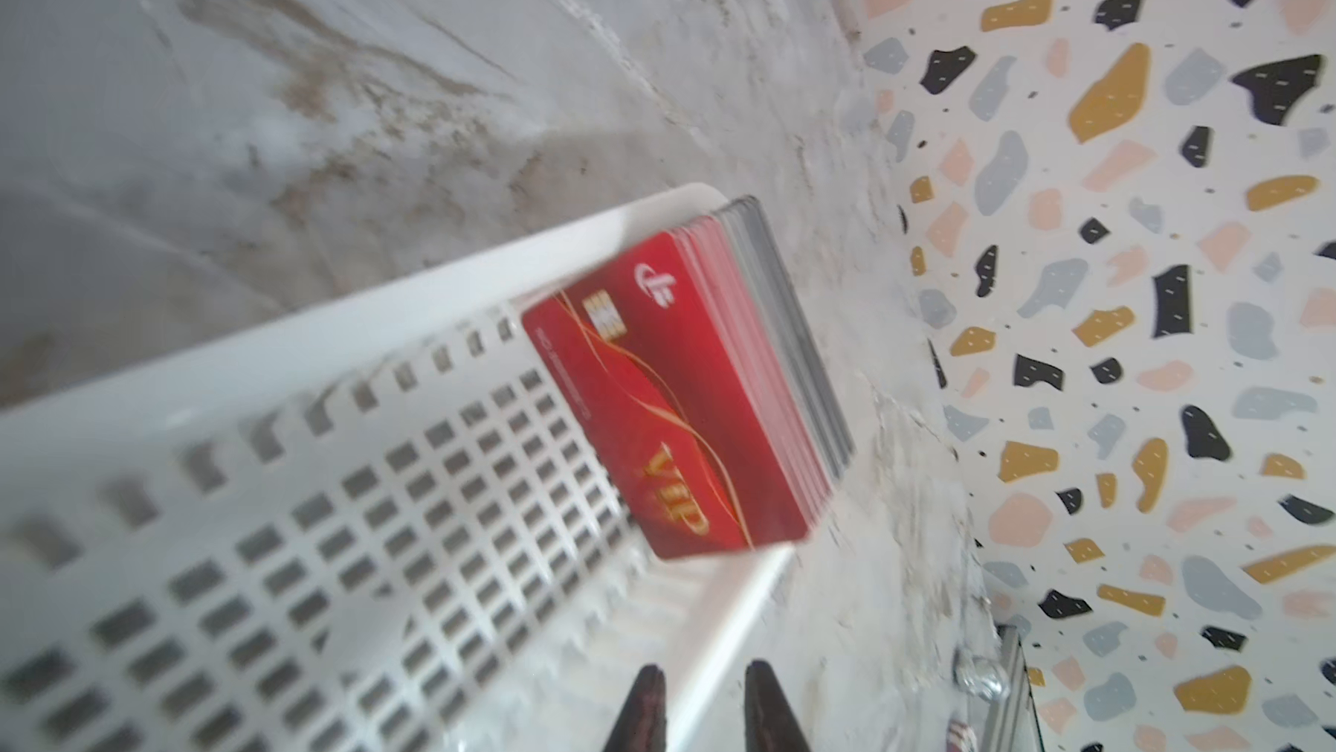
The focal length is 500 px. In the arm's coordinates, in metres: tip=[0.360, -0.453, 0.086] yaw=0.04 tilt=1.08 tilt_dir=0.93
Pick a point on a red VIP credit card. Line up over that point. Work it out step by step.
Red VIP credit card: at (627, 334)
Where the gripper would land: (537, 656)
Offset right in the picture ≈ -0.003 m
Offset up in the picture ≈ 0.075 m
Picture right, in the arm's axes = (cos(yaw), sin(yaw)) = (cos(0.04), sin(0.04)) = (0.999, 0.040)
Picture up, in the arm's axes = (-sin(yaw), cos(yaw)) = (-0.040, 0.999)
Move = offset right × picture right + offset up × picture up = -0.003 × (0.999, 0.040) + 0.075 × (-0.040, 0.999) = (-0.006, 0.075) m
Target = tip + move = (0.360, -0.453) + (-0.006, 0.075) = (0.354, -0.378) m
Length of the move = √((-0.006)² + 0.075²) = 0.075 m
Already lined up (within 0.02 m)? 0.075 ≥ 0.02, so no
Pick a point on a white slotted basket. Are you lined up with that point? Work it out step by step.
White slotted basket: at (339, 600)
Where the gripper would land: (537, 656)
Offset right in the picture ≈ -0.047 m
Offset up in the picture ≈ 0.016 m
Picture right, in the arm's axes = (cos(yaw), sin(yaw)) = (cos(0.04), sin(0.04)) = (0.999, 0.040)
Picture up, in the arm's axes = (-sin(yaw), cos(yaw)) = (-0.040, 0.999)
Move = offset right × picture right + offset up × picture up = -0.047 × (0.999, 0.040) + 0.016 × (-0.040, 0.999) = (-0.048, 0.014) m
Target = tip + move = (0.360, -0.453) + (-0.048, 0.014) = (0.312, -0.439) m
Length of the move = √((-0.048)² + 0.014²) = 0.050 m
Lined up (within 0.02 m)? 0.050 ≥ 0.02, so no
